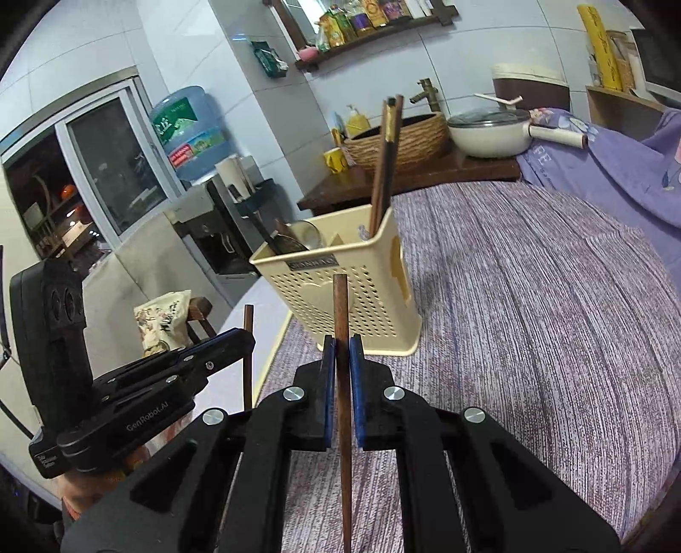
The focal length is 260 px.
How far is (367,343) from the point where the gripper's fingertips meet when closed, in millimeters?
171

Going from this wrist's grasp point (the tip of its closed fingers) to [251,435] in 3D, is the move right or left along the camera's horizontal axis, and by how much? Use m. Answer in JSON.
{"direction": "left", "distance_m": 0.025}

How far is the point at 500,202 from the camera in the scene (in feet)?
1.445

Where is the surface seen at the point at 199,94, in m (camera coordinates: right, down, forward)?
(-0.565, -0.721, 0.752)

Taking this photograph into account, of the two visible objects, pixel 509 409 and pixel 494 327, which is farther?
pixel 494 327

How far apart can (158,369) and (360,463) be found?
0.191 metres

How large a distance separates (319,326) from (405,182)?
1.972 ft

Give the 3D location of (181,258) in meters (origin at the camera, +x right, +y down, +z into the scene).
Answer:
(-0.729, -0.072, 1.041)

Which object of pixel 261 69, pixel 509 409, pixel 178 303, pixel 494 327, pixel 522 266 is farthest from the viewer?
pixel 261 69

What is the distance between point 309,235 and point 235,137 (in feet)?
3.103

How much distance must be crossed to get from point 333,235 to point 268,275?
3.20 inches

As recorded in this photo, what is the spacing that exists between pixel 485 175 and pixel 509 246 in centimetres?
39.3

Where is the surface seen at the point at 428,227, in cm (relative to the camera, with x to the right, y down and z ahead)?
(16.6, -8.9, 46.9)

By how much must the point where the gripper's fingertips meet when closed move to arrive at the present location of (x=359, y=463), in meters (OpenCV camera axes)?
(0.017, 0.140, 0.069)

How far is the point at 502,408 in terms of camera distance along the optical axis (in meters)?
0.182

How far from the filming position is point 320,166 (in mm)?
1113

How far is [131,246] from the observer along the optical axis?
833 mm

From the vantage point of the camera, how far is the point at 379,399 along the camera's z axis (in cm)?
7.9

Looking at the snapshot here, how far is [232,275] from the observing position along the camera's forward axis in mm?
1116

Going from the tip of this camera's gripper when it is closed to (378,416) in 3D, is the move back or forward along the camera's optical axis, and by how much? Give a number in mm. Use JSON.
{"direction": "back", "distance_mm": 57}

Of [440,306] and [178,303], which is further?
[178,303]

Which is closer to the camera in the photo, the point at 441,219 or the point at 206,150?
the point at 441,219

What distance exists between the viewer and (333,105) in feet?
3.559

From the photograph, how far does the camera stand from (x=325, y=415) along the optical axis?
0.073 metres

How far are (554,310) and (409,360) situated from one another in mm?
184

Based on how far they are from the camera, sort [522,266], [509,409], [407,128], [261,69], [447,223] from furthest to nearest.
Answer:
[261,69], [407,128], [447,223], [522,266], [509,409]

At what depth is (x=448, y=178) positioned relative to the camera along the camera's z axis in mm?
676
